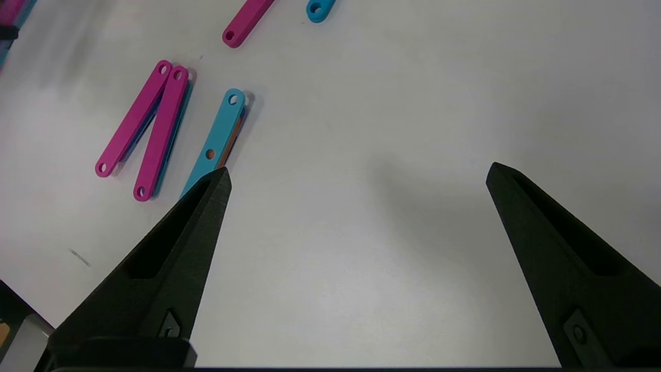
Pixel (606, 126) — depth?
21.0 cm.

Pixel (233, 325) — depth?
26.8 cm.

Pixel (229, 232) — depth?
28.1 cm.

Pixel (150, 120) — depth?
32.4 cm.

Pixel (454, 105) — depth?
24.0 cm.

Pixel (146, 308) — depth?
6.8 cm.

